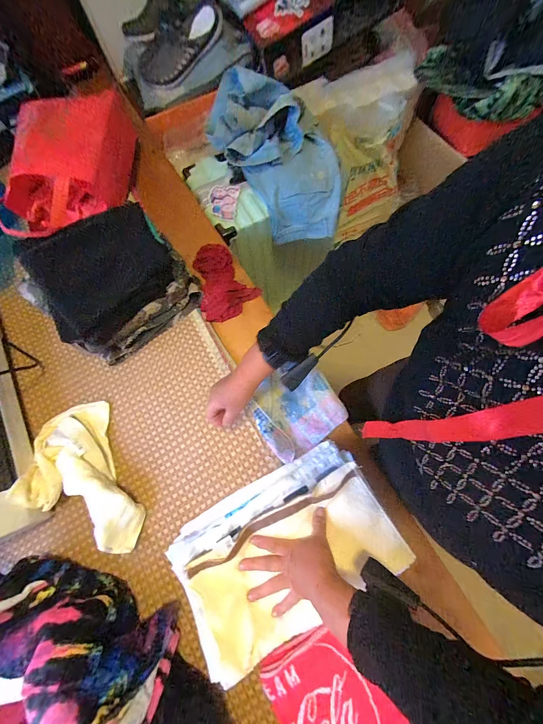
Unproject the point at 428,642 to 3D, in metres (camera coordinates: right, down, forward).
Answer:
(0.165, 0.295, 0.295)

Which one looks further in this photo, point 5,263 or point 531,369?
point 5,263

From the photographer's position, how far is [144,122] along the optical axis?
787 millimetres

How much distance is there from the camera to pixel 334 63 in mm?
1058

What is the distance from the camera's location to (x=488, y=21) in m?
0.88

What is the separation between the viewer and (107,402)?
1.966ft

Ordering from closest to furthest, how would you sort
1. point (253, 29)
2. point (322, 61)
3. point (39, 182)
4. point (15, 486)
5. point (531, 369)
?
point (531, 369)
point (15, 486)
point (39, 182)
point (253, 29)
point (322, 61)

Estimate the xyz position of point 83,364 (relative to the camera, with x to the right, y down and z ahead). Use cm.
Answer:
(-42.3, 0.5, 63.1)

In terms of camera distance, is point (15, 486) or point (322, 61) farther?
point (322, 61)

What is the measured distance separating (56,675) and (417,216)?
69.0 centimetres

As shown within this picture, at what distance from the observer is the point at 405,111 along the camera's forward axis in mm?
977

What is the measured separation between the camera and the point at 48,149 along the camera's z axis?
24.55 inches

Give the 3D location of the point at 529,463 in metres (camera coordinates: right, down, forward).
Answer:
(0.171, 0.067, 0.185)

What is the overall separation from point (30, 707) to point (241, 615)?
26.2cm

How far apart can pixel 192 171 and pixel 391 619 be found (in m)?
1.04

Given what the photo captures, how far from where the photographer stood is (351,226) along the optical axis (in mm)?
1272

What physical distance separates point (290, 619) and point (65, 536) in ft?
1.47

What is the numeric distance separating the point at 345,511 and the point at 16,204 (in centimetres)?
89.3

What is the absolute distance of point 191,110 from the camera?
0.83 metres

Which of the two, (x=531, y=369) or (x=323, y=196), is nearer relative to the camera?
(x=531, y=369)

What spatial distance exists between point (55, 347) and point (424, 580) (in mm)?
884

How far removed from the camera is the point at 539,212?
0.16m

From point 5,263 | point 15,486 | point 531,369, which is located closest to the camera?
point 531,369
